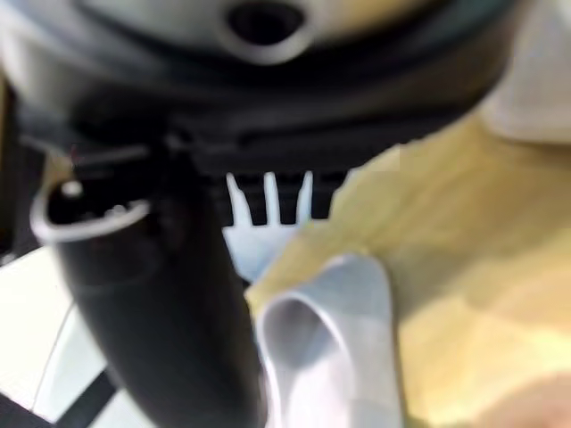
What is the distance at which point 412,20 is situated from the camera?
0.123 feet

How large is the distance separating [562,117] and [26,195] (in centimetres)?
34.5

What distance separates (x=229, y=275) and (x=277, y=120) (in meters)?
0.041

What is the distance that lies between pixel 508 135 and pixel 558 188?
0.175 ft

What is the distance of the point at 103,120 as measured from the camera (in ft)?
0.163

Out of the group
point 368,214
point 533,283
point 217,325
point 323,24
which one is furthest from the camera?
point 368,214

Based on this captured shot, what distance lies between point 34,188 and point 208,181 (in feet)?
0.688

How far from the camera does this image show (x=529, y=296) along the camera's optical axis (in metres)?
0.147

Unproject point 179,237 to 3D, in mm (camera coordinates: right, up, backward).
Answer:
(-22, -3, -56)

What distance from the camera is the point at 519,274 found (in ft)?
0.513

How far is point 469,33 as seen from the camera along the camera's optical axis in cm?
3.9

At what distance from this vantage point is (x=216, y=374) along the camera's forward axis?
0.234ft

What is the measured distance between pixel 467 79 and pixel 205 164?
0.054 metres

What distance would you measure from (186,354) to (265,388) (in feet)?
0.141

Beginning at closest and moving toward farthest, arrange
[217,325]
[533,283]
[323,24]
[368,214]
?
1. [323,24]
2. [217,325]
3. [533,283]
4. [368,214]

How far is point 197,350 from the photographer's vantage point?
6.6 centimetres

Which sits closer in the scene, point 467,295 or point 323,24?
point 323,24

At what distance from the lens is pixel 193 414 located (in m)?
0.074

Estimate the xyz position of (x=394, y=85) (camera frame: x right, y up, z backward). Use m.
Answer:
(0.018, 0.023, -0.045)

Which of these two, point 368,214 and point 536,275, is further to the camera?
point 368,214

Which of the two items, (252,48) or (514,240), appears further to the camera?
(514,240)

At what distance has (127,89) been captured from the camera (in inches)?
1.75

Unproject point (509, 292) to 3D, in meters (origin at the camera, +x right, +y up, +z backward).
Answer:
(0.129, -0.041, -0.155)
